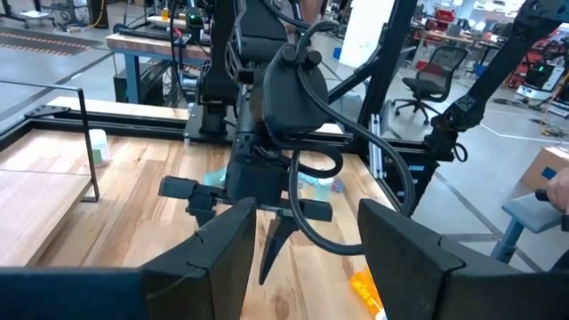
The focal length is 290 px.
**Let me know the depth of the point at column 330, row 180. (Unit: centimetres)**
59.8 centimetres.

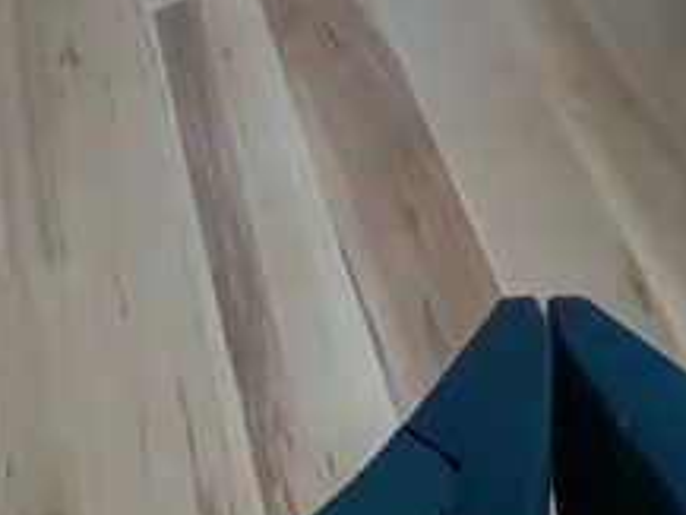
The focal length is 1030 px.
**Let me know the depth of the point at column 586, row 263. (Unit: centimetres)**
32.6 centimetres.

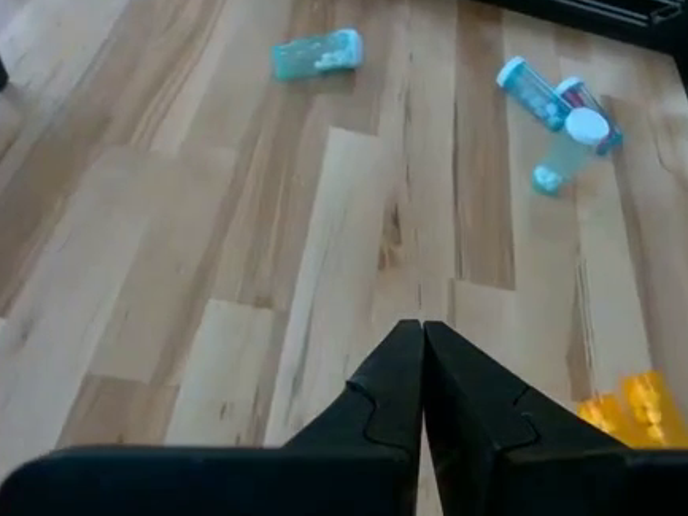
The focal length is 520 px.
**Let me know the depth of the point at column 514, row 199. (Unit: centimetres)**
34.9 centimetres.

